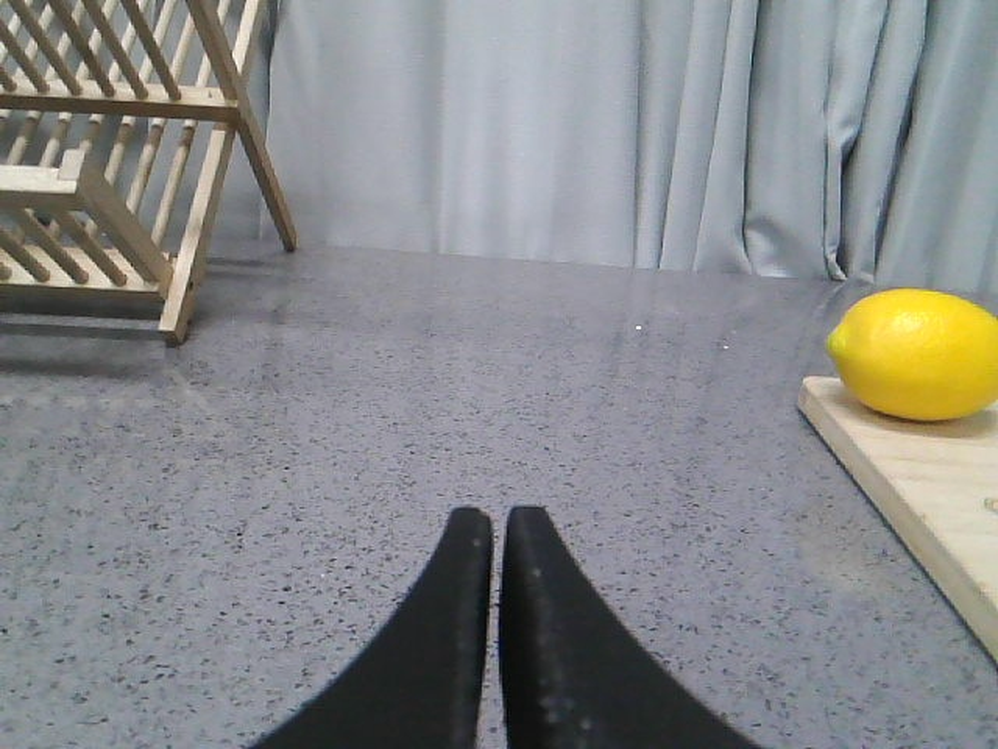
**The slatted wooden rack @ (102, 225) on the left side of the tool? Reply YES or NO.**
YES

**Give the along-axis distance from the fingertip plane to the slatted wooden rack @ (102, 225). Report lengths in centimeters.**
31.1cm

